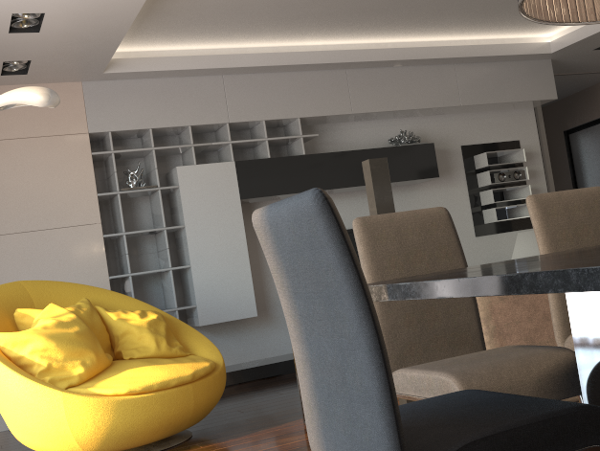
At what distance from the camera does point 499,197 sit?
8.58 metres

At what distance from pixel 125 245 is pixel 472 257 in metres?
3.42

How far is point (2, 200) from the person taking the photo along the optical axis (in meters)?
6.22

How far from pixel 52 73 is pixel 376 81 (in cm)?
282

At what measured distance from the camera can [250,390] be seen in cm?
620

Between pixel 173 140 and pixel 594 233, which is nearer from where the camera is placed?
pixel 594 233

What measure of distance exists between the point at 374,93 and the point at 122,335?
11.7 ft

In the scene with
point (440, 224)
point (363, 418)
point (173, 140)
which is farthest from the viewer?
point (173, 140)

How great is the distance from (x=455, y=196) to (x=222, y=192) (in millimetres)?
2500

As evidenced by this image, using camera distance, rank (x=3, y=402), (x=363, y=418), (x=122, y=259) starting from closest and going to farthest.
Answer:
(x=363, y=418) → (x=3, y=402) → (x=122, y=259)

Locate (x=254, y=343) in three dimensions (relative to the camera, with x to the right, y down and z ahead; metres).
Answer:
(-0.39, 1.01, 7.22)

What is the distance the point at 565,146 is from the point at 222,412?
286 inches

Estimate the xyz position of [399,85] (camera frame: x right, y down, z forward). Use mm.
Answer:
(901, -1262, 7581)

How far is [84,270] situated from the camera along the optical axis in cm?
638

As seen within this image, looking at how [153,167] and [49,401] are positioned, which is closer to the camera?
[49,401]

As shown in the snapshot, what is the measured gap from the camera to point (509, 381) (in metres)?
2.26

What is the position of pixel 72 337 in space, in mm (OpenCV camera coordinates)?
(-1172, 576, 4364)

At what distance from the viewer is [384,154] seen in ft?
24.4

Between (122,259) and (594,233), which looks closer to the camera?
(594,233)

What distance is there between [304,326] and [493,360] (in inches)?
34.7

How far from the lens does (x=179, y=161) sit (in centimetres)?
712

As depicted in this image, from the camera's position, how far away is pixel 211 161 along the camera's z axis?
7221mm

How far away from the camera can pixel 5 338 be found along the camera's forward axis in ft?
13.7
